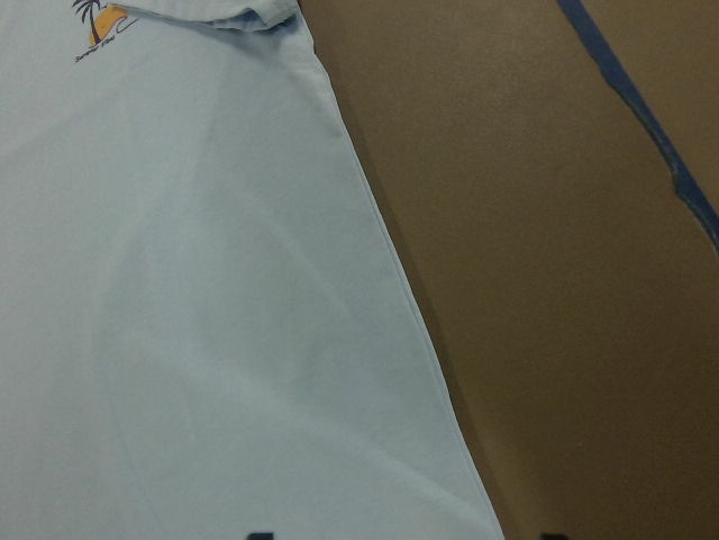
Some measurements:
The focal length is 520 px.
[request] how far away is point x=7, y=340 from the camera in this shot
[A] 14.0 inches
[B] 7.5 inches
[reply] A
[request] Checking: how far is point x=288, y=142 from my camera right now?
[A] 12.3 inches
[B] 21.2 inches
[reply] A
[request] In this picture, how far from the camera is point x=407, y=181?
[A] 11.0 inches
[B] 5.0 inches
[C] 7.4 inches
[reply] A
[request] What depth would a depth sensor at the camera report for point x=180, y=90?
[A] 1.9 inches
[B] 7.2 inches
[C] 3.7 inches
[D] 14.0 inches
[reply] D
[request] What's the z-distance of point x=261, y=390 from the camera?
[A] 10.9 inches
[B] 5.4 inches
[reply] A
[request] how far away is point x=239, y=421 from the camera in this shot
[A] 10.9 inches
[B] 4.4 inches
[C] 7.0 inches
[reply] A
